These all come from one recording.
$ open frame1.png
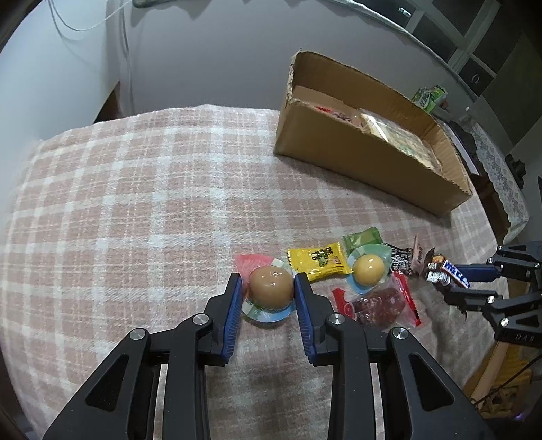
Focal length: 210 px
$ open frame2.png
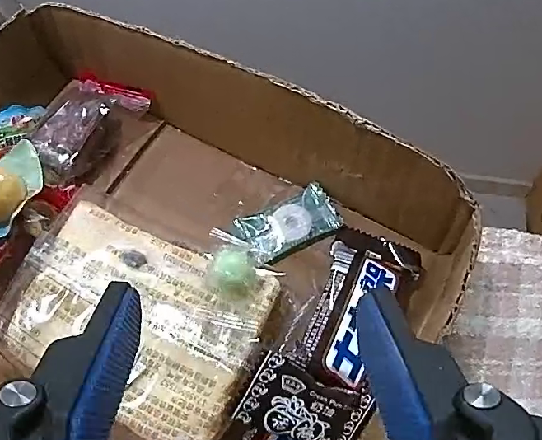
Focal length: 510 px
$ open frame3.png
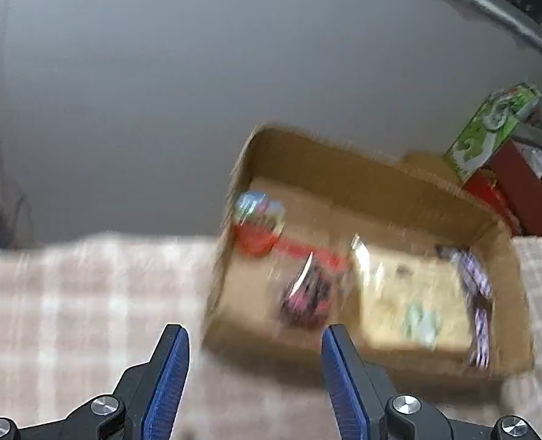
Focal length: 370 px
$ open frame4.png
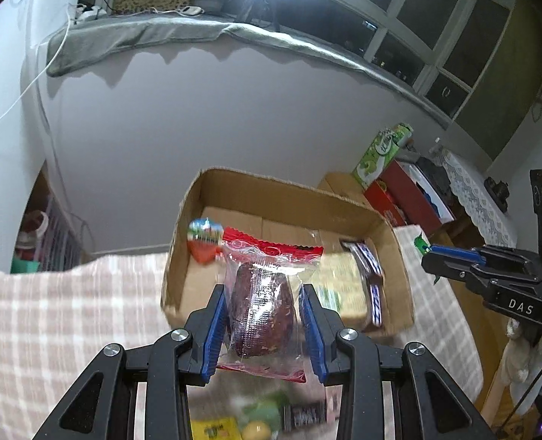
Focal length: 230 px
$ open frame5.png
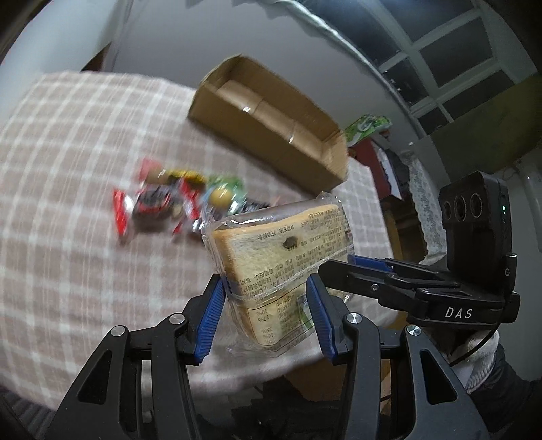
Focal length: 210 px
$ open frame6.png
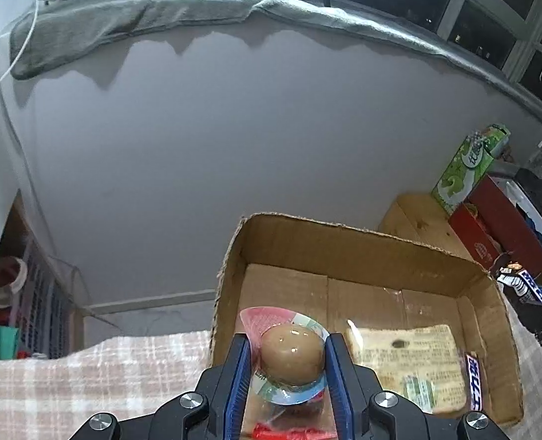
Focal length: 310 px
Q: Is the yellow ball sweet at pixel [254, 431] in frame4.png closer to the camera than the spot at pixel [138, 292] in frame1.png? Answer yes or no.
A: No
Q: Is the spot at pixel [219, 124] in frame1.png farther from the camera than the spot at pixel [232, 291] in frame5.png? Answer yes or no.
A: Yes
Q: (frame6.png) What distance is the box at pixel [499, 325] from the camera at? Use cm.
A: 21.7 centimeters
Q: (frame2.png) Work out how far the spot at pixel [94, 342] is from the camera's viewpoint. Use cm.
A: 9.0 centimeters
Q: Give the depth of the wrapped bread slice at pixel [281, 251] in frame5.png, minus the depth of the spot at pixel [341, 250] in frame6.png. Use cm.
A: -14.3 centimeters
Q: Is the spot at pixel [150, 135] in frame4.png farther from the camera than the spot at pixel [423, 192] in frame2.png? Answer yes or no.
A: Yes
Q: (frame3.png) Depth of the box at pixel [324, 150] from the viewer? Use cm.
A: 30.2 centimeters
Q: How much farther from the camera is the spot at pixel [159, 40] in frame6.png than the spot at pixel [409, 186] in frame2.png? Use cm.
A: 19.7 centimeters
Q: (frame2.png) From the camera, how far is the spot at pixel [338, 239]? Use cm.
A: 22.6 centimeters
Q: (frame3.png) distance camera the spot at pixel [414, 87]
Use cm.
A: 72.9 centimeters
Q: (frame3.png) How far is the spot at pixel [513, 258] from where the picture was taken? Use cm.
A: 29.1 centimeters
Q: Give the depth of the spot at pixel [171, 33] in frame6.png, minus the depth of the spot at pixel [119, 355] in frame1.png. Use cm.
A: 34.8 centimeters
